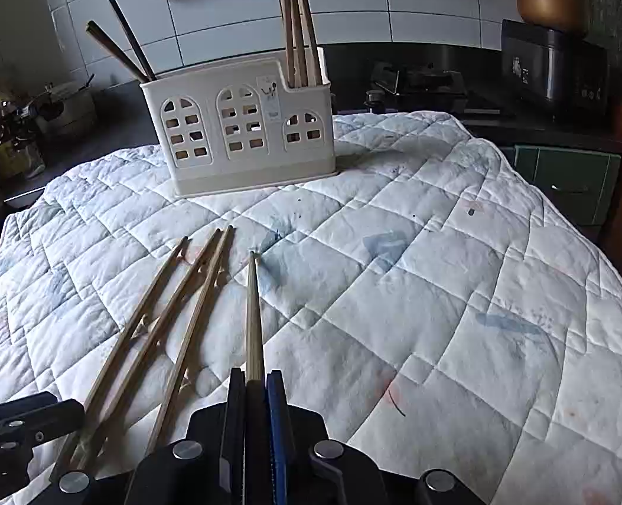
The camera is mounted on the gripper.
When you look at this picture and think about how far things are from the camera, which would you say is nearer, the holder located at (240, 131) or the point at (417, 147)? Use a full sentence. For the holder located at (240, 131) versus the point at (417, 147), closer to the camera is the holder located at (240, 131).
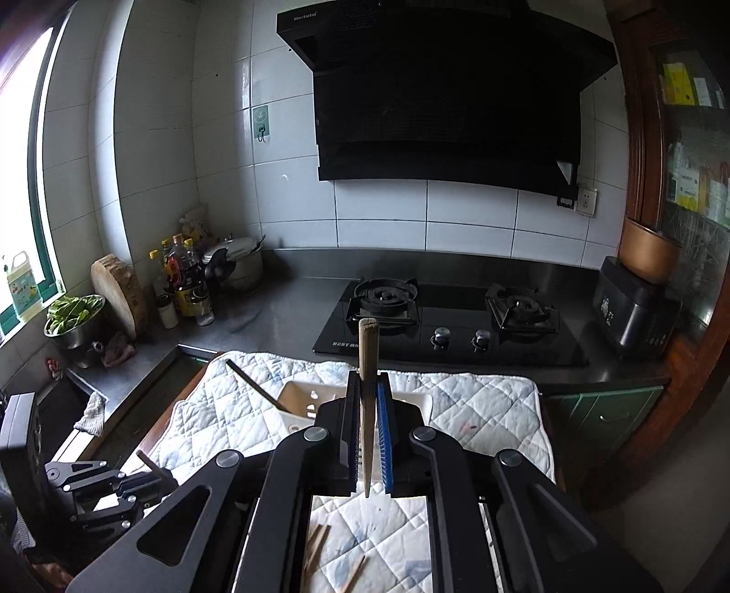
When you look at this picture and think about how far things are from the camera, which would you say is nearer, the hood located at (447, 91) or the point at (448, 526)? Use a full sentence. For the hood located at (447, 91) versus the point at (448, 526), closer to the camera is the point at (448, 526).
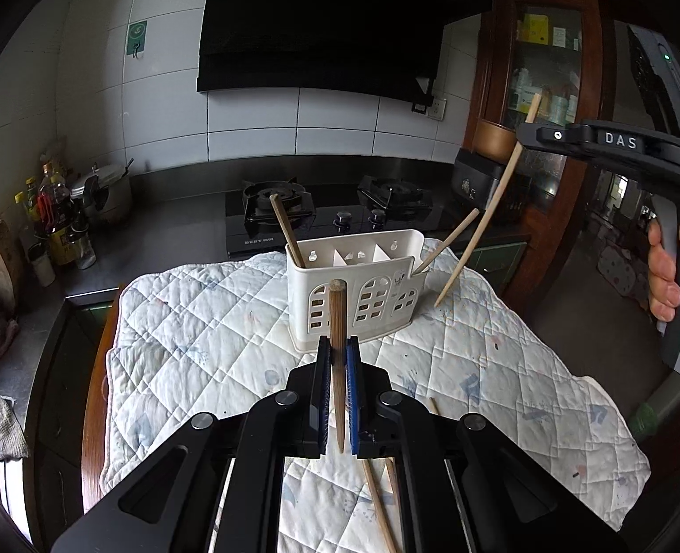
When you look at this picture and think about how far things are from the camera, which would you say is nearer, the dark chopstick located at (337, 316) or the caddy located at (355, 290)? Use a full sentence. For the dark chopstick located at (337, 316) versus the caddy located at (355, 290), closer to the camera is the dark chopstick.
